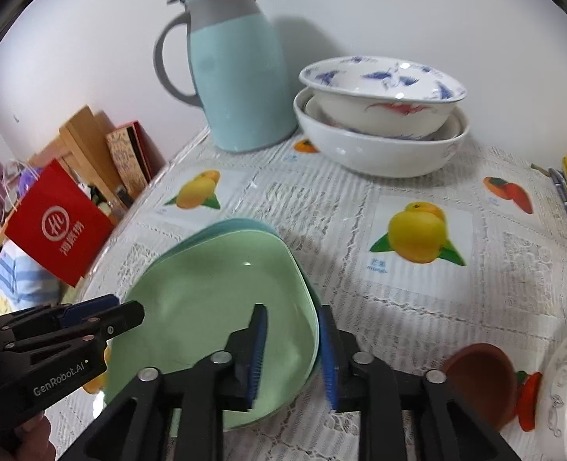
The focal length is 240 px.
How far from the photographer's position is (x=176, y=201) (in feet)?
0.907

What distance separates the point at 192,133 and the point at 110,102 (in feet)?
1.057

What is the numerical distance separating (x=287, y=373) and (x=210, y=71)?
11.95 inches

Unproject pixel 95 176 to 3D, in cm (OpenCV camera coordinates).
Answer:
(-59.6, -18.7, 58.3)

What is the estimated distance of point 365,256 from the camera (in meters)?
0.185

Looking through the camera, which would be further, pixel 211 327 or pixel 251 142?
pixel 251 142

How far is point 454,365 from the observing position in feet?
0.324

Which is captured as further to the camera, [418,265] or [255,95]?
[255,95]

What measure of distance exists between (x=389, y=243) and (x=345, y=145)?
9.1 cm

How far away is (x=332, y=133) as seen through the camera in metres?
0.191

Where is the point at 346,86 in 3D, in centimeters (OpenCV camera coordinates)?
(8.0, -19.1, 27.0)

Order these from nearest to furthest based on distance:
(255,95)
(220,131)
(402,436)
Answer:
(402,436) → (255,95) → (220,131)

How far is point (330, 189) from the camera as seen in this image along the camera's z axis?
0.238m

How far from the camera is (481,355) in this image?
9.5 centimetres

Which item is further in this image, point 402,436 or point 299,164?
point 299,164

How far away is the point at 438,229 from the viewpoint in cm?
18.1

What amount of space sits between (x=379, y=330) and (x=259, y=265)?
0.099m

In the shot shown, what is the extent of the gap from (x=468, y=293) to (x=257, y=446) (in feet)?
0.636

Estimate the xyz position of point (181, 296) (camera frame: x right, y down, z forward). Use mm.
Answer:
(-85, 53, 183)

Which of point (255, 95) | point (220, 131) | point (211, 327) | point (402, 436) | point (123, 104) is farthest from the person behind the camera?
point (123, 104)

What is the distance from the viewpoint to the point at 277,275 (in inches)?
6.53

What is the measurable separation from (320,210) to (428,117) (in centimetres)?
13.5

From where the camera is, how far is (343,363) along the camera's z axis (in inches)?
2.77
